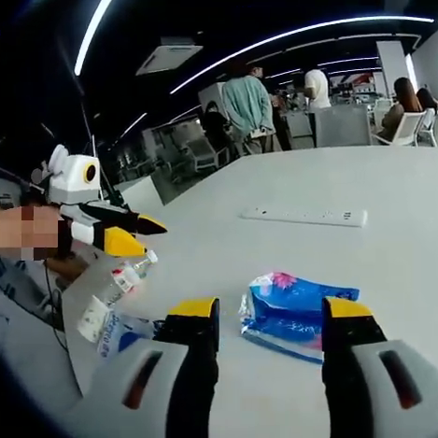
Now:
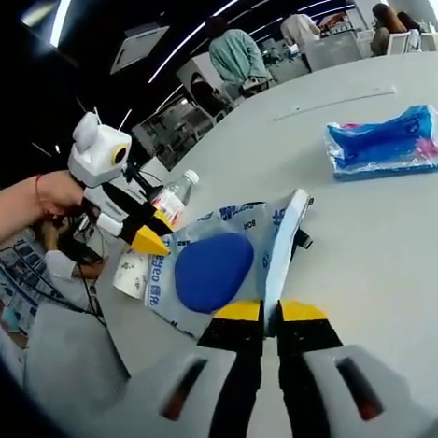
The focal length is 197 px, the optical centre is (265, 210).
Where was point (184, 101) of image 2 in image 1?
[198, 121]
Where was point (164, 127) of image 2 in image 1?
[173, 141]
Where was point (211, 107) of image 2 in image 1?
[217, 141]
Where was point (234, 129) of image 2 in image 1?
[210, 202]
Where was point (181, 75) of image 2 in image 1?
[202, 96]
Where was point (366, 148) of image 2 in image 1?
[273, 318]
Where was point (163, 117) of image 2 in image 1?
[175, 129]
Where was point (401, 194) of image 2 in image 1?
[273, 373]
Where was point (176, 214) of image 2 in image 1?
[132, 286]
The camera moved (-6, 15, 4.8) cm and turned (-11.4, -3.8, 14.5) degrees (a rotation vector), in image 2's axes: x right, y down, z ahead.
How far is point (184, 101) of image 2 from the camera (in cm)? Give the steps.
Same point in image 1: (198, 121)
Lens distortion: too large to triangulate
Depth: about 447.6 cm
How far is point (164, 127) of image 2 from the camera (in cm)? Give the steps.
Same point in image 1: (173, 141)
Lens distortion: too large to triangulate
Depth: about 448.4 cm
